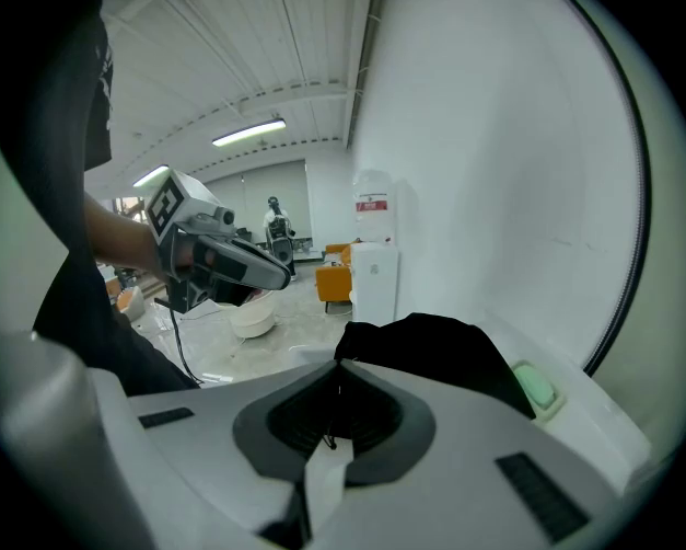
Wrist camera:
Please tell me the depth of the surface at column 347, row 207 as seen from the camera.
3.43 m
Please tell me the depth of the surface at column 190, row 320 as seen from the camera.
1.75 m
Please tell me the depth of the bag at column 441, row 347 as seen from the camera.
0.23 m
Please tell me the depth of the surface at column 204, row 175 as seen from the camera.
3.18 m
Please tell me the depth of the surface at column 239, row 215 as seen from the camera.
3.63 m
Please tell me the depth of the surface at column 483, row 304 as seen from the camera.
0.39 m
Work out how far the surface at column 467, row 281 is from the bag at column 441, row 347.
0.35 m
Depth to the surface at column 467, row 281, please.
0.46 m
